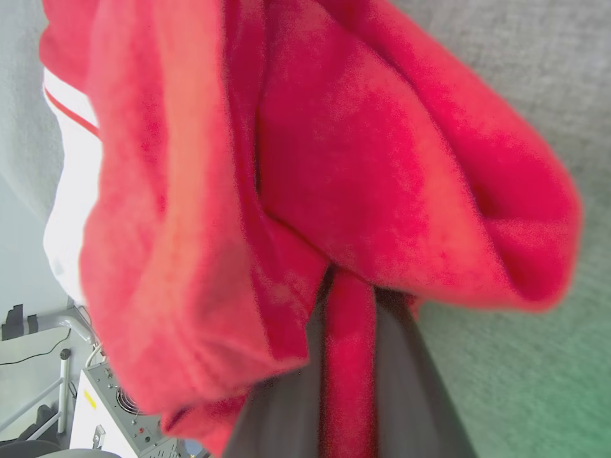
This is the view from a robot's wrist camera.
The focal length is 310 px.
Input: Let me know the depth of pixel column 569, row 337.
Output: Roughly 5.6 cm.
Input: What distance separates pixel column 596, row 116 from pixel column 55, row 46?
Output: Just about 16.1 cm.
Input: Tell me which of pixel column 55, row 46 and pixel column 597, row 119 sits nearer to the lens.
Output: Pixel column 597, row 119 is closer to the camera.
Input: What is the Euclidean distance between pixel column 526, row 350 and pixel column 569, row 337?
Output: ~0.9 cm
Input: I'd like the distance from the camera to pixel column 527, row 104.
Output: Estimated at 5.4 cm.
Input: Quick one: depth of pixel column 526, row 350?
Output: Depth: 6.2 cm.
